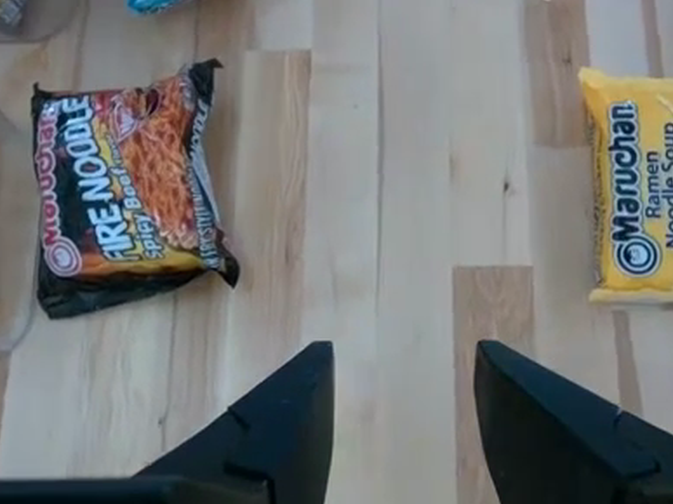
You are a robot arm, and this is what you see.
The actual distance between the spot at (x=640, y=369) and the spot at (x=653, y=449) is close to 28.0 cm.
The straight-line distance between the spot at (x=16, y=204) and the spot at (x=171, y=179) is 12.7 cm.
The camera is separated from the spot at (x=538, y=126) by 34.9 cm.
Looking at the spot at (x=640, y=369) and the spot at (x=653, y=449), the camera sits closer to the spot at (x=653, y=449).
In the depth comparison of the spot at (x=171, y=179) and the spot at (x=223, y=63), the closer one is the spot at (x=171, y=179).
